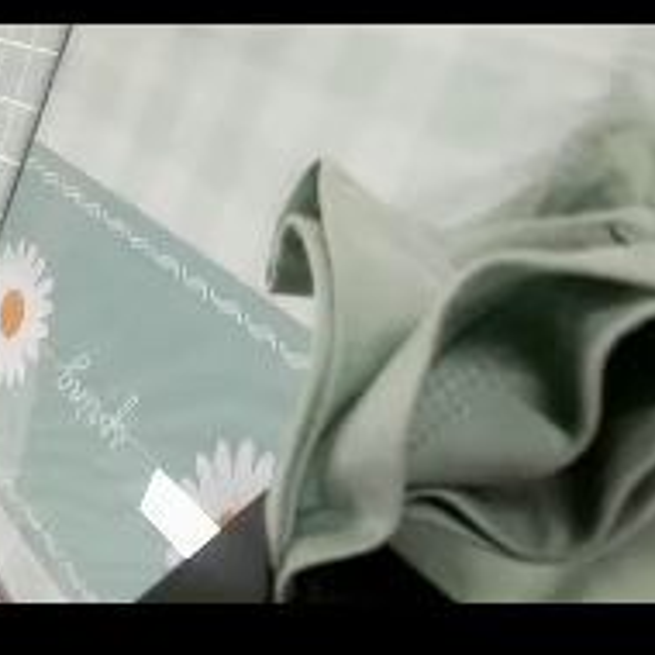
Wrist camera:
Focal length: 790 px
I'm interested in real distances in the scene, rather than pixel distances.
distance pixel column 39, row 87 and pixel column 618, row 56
49.6 centimetres
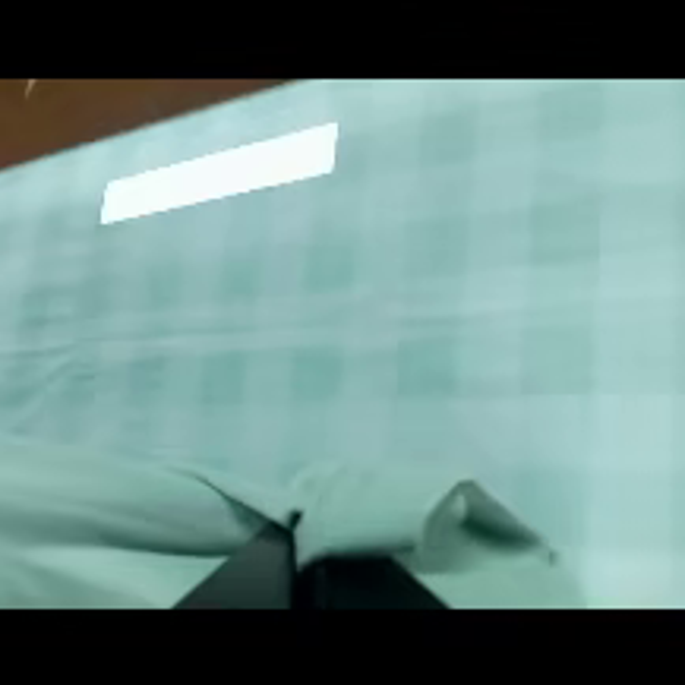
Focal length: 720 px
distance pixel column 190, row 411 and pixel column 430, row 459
19.5 centimetres
